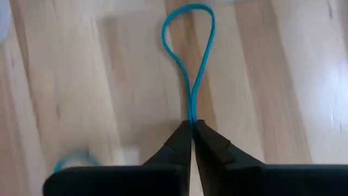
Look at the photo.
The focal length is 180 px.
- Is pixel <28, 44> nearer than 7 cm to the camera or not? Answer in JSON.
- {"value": false}
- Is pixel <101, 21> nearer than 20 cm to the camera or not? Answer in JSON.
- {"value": true}
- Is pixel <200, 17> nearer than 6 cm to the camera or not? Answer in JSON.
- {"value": false}
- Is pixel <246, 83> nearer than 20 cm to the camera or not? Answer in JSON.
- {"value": true}
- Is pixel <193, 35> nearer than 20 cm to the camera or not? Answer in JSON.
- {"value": true}
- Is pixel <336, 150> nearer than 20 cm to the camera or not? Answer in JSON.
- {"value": true}
